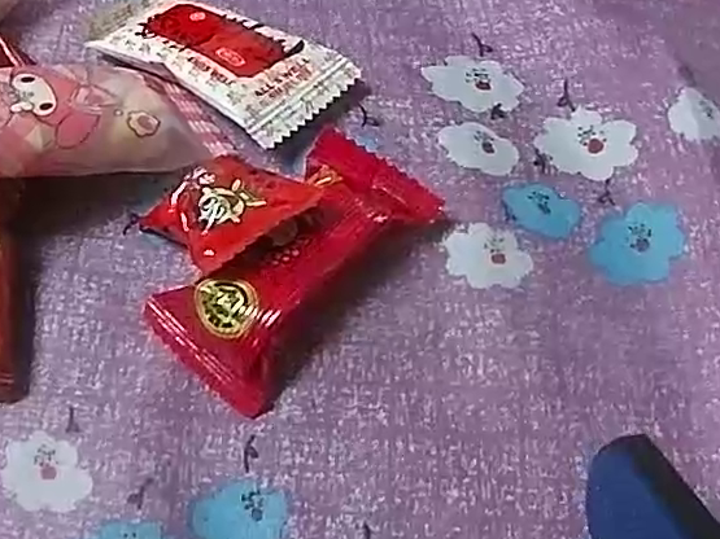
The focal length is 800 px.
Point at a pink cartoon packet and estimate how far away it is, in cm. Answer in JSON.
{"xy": [1, 122], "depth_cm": 17.8}
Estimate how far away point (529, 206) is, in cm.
19.5
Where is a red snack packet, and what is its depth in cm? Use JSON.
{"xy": [232, 327], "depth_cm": 16.4}
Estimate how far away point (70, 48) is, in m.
0.242
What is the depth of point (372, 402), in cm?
16.7
